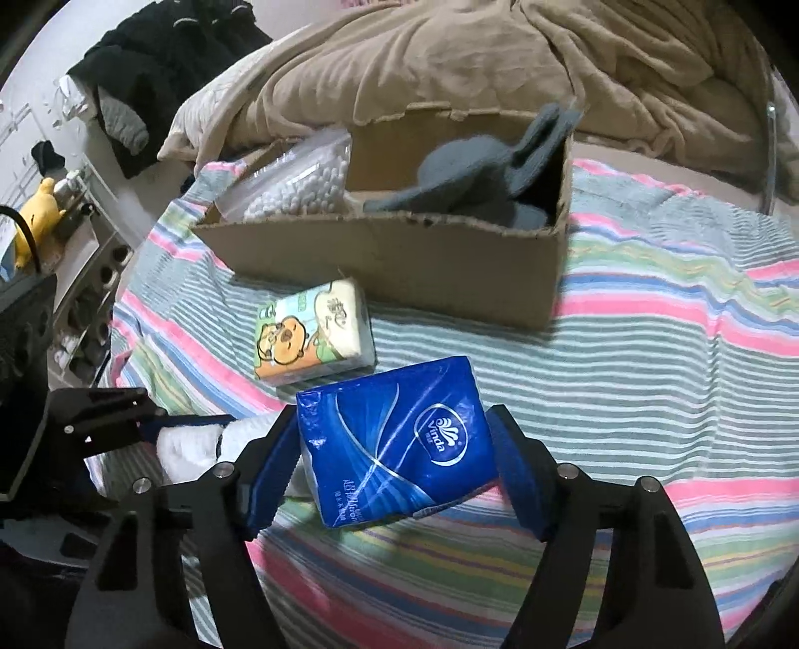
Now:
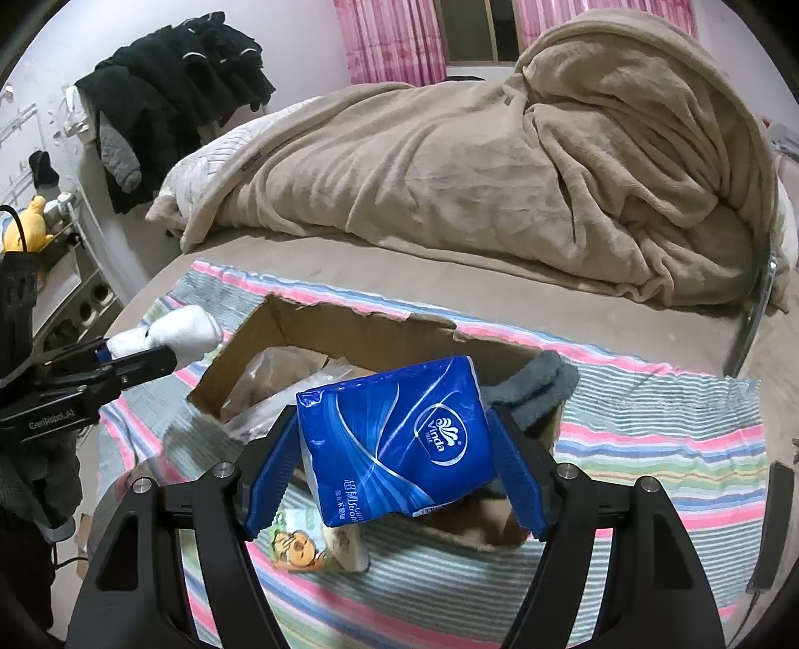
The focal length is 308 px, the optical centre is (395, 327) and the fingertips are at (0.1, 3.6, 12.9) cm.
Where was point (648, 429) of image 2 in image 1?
[682, 237]
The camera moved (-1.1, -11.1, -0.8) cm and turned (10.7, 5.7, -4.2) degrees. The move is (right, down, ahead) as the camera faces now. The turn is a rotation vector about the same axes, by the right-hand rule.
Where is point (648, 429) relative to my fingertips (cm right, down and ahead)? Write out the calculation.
Same point in image 1: (682, 237)
Lens distortion: too large to triangulate
Estimated depth ~ 19.0 cm
Right of the camera ~ 22.3 cm
Down from the camera ~ 8.9 cm
From the fingertips = (right, down, depth) - fingertips = (22.3, 8.9, 19.0) - (0.1, 3.6, 12.9) = (22.2, 5.3, 6.1) cm
Between the fingers? no
